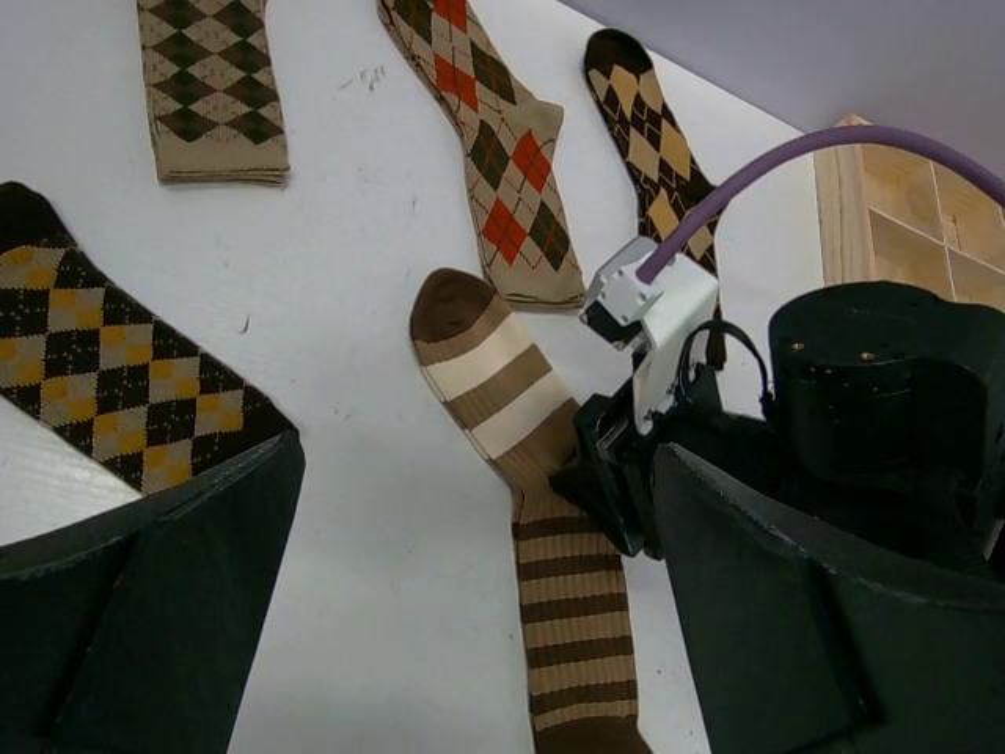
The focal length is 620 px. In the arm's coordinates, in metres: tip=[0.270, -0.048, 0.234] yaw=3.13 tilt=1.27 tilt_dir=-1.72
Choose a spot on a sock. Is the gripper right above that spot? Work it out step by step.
Sock: at (487, 369)
Spot straight below the gripper: (324, 541)
Error right in the image ≈ 0.091 m
Error up in the image ≈ 0.115 m
Image right, in the arm's axes = (cos(yaw), sin(yaw)) = (cos(3.13), sin(3.13)) = (-1.000, 0.012)
Image up, in the arm's axes = (-sin(yaw), cos(yaw)) = (-0.012, -1.000)
Move = error right * image right + error up * image up = 0.091 * (-1.000, 0.012) + 0.115 * (-0.012, -1.000) = (-0.092, -0.114) m
Goal = tip + move = (0.270, -0.048) + (-0.092, -0.114) = (0.178, -0.162) m
Distance to move = sqrt((-0.092)^2 + (-0.114)^2) = 0.146 m
Lined up (within 0.02 m)? 0.146 >= 0.02, so no
